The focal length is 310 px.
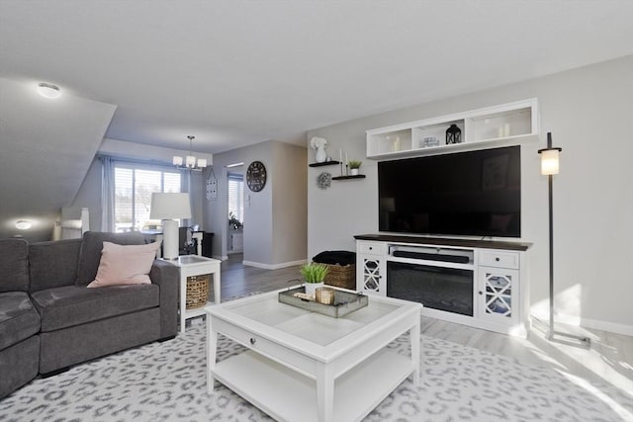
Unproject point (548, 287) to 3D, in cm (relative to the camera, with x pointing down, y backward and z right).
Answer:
(74, -301, 225)

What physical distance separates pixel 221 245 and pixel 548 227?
19.5 ft

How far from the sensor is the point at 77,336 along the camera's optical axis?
2.13m

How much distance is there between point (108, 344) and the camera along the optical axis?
7.44ft

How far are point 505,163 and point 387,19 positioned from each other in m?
1.97

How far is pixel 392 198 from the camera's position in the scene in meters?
3.98

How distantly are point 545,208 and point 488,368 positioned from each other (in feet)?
5.78

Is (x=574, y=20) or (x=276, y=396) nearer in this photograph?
(x=276, y=396)

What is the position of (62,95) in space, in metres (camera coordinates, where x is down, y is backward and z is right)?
(-1.27, -3.40, -2.79)

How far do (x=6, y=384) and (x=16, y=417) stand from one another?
255 mm

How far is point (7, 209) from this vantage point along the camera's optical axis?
4.62 meters

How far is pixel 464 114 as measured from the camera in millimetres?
3273

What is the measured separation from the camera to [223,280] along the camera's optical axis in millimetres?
4871

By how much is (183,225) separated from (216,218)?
0.79 m

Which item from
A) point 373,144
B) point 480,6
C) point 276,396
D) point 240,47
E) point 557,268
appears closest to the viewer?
point 276,396

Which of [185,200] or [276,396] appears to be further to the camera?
[185,200]

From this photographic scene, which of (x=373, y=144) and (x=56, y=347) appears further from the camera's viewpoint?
(x=373, y=144)

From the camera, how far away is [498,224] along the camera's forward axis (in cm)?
320

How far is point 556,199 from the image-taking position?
2.97m

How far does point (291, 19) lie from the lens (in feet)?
7.00

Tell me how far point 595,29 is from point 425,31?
1.25m

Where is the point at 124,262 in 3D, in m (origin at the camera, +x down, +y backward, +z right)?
(0.43, -2.58, -1.60)

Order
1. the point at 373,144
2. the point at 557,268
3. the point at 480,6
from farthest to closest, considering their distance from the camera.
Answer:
the point at 373,144 → the point at 557,268 → the point at 480,6
